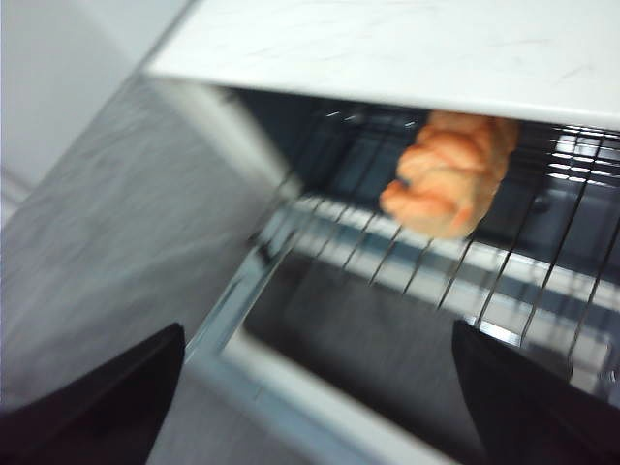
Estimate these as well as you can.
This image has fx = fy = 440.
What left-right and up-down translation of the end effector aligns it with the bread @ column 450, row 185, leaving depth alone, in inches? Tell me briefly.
Shift 2.8 in right and 0.4 in up.

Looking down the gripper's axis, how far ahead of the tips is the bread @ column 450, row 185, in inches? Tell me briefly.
Estimated 5.0 in.

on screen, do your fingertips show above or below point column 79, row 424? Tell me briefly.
In the photo, the fingertips are above point column 79, row 424.

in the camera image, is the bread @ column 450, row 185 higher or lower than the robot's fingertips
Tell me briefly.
The bread @ column 450, row 185 is higher in the camera image.

